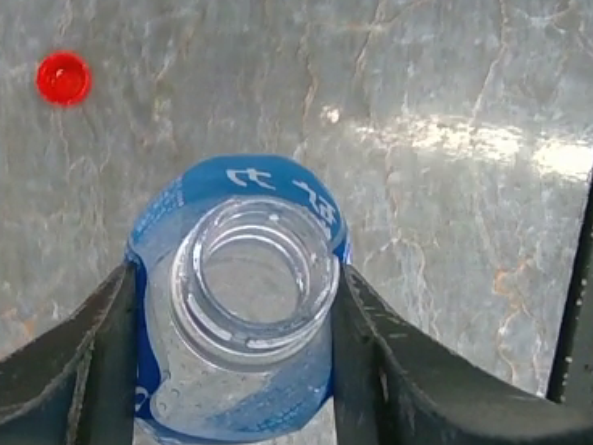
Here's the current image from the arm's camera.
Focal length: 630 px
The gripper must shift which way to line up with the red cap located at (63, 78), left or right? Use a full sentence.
The lateral correction needed for the red cap located at (63, 78) is to the left.
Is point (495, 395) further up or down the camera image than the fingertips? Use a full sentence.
Point (495, 395) is further down in the camera image.
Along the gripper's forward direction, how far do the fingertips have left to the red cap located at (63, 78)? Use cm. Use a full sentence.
Counting only the direction the gripper points, the red cap located at (63, 78) is ahead of the jaw tips by 20.2 cm.
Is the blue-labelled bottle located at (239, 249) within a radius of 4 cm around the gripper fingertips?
yes
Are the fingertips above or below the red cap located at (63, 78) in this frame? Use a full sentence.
The fingertips appear below the red cap located at (63, 78) in the frame.
